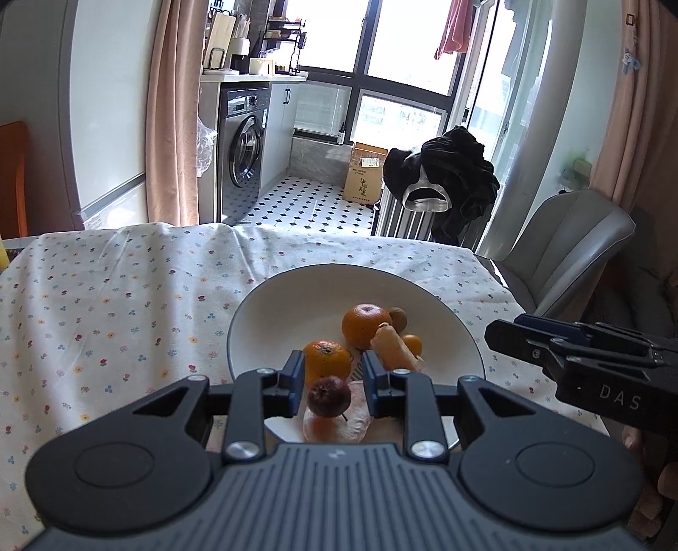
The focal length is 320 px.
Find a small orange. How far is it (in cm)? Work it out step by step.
Pixel: (361, 322)
Opposite edges: (347, 341), (379, 307)
Span in pixels = sqrt((379 - 347)^2 + (341 - 307)^2) = 47 px
Real span: about 4.0 cm
Depth = focal length * real span / span in pixels = 320 * 4.0 / 47 = 27.2 cm
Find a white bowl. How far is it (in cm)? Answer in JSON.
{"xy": [300, 307], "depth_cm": 28.4}
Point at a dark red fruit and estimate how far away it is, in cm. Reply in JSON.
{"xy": [330, 393], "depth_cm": 15.4}
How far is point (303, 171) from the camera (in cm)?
272.3
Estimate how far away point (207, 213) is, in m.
1.536
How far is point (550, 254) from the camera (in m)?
0.942
